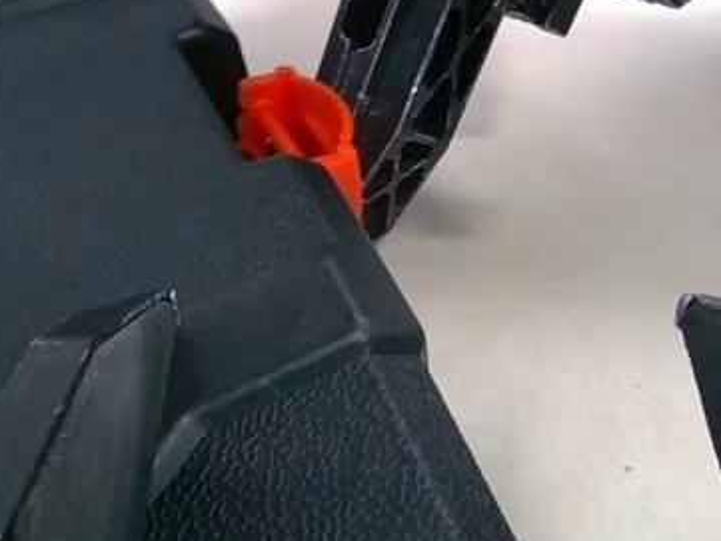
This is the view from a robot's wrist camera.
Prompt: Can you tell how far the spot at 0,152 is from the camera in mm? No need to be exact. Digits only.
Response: 122

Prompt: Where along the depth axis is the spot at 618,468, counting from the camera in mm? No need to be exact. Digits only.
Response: 146

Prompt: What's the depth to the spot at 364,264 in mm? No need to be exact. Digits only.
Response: 114

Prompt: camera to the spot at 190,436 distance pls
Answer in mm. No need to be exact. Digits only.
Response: 99

